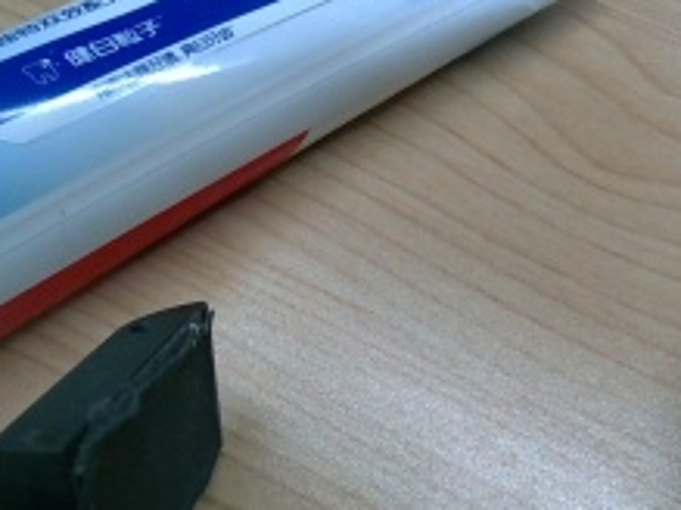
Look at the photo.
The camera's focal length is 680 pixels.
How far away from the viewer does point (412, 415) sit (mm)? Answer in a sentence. From where the picture was taken, point (412, 415) is about 104 mm away.
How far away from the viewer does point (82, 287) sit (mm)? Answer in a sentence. From where the picture was taken, point (82, 287) is about 124 mm away.
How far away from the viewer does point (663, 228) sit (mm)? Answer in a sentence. From where the picture was taken, point (663, 228) is about 116 mm away.
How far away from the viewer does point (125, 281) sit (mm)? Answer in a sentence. From where the picture was taken, point (125, 281) is about 124 mm away.
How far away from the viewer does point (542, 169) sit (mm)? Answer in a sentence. From where the picture was taken, point (542, 169) is about 126 mm away.
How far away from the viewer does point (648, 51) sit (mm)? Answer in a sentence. From where the picture was taken, point (648, 51) is about 139 mm away.
